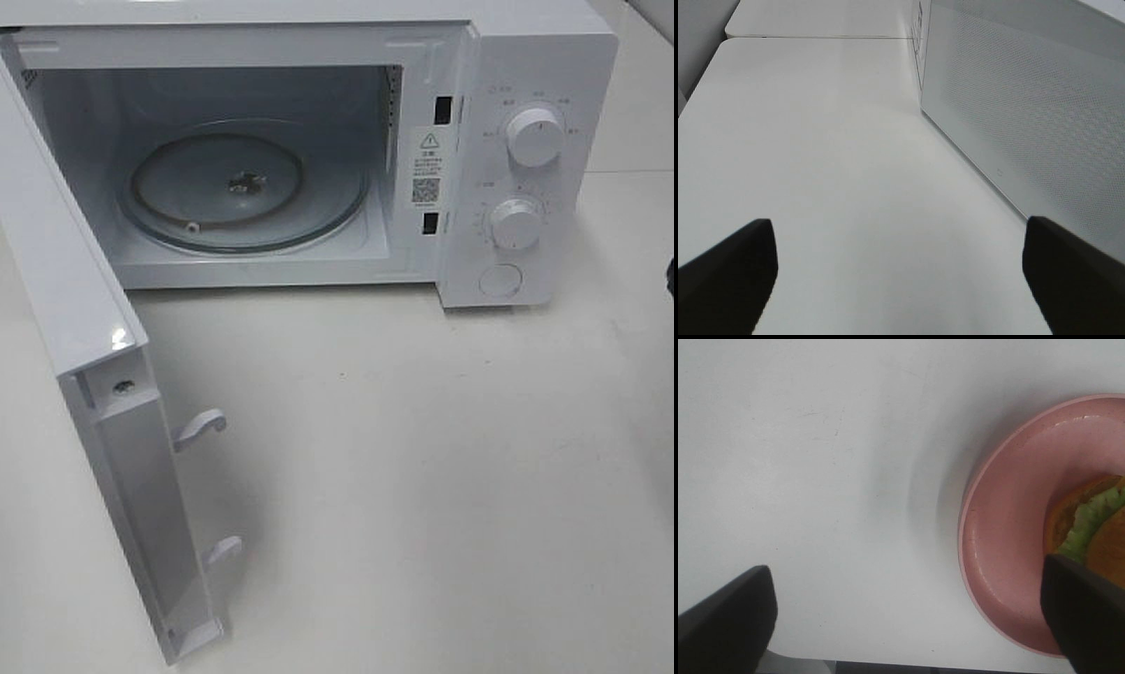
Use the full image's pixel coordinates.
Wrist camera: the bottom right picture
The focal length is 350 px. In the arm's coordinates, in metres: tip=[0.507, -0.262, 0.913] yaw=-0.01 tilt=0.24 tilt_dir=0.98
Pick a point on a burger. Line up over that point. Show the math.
Burger: at (1090, 520)
Going straight down, the gripper lands at: (871, 500)
Gap right in the picture ≈ 0.141 m
Gap up in the picture ≈ -0.004 m
Picture right, in the arm's axes = (cos(yaw), sin(yaw)) = (cos(-0.01), sin(-0.01)) = (1.000, -0.010)
Picture up, in the arm's axes = (-sin(yaw), cos(yaw)) = (0.010, 1.000)
Move = gap right × picture right + gap up × picture up = 0.141 × (1.000, -0.010) + (-0.004) × (0.010, 1.000) = (0.141, -0.005) m
Target = tip + move = (0.507, -0.262) + (0.141, -0.005) = (0.648, -0.267) m
Length of the move = √(0.141² + (-0.005)²) = 0.141 m
Lined up to begin with (within 0.02 m)? 0.141 ≥ 0.02, so no
